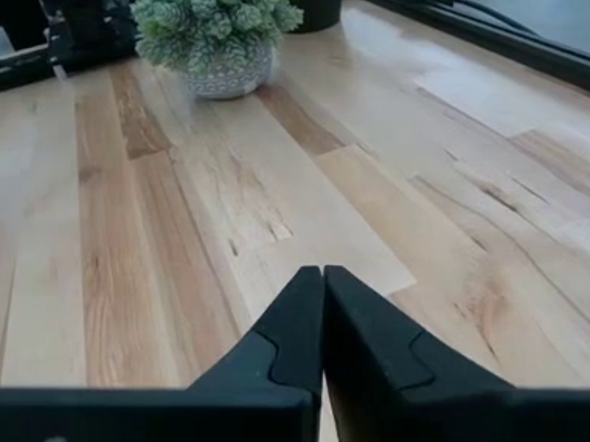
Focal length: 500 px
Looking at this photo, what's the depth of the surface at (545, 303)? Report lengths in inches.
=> I'd say 9.8 inches.
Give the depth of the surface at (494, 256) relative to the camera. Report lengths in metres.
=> Roughly 0.278 metres from the viewpoint.
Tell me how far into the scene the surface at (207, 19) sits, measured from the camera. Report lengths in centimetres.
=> About 40.8 centimetres from the camera.
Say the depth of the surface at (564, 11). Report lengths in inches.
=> The camera is 116.1 inches from the surface at (564, 11).
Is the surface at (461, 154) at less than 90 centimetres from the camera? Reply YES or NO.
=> YES
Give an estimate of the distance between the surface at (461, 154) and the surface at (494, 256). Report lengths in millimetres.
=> Just about 107 millimetres.
